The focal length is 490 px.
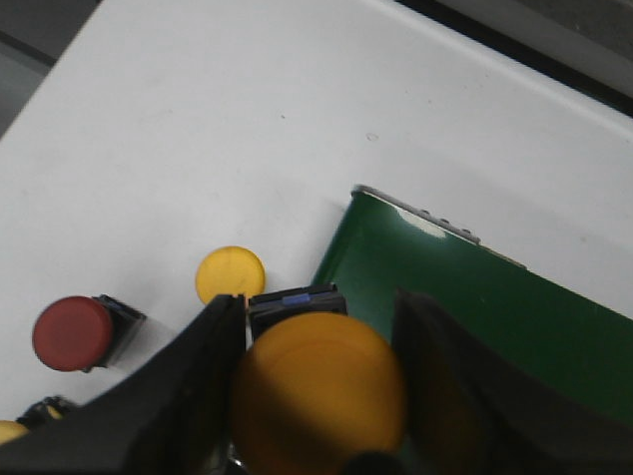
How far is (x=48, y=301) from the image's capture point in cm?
32.5

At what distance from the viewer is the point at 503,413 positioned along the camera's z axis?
0.232 ft

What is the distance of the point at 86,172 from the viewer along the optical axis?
343mm

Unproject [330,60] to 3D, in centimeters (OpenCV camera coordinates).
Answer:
(1.1, -13.9, 37.9)

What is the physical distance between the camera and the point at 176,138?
35.5cm

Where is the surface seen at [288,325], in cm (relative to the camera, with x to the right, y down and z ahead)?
(-0.6, 1.9, 10.9)

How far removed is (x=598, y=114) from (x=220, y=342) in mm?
405

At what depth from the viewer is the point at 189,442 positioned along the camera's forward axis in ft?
0.269

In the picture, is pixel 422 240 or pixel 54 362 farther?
pixel 422 240

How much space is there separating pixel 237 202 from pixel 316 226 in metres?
0.060

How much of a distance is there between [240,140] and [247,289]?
0.446 ft

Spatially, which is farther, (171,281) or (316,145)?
(316,145)

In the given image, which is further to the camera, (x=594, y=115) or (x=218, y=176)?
(x=594, y=115)

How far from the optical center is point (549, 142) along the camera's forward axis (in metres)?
0.388

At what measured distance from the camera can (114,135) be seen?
0.350 meters

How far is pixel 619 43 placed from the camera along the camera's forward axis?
33.5cm

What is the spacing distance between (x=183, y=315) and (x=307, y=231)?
0.103m

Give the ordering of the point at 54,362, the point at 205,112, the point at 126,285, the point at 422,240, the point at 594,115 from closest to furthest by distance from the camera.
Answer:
the point at 54,362 < the point at 422,240 < the point at 126,285 < the point at 205,112 < the point at 594,115

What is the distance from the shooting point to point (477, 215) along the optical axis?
14.58 inches

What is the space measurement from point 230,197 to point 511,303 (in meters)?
0.199

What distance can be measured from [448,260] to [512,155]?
0.472 ft

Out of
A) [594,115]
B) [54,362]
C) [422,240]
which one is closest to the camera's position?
[54,362]

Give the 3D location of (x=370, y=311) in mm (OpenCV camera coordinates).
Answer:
(31, 42, 279)
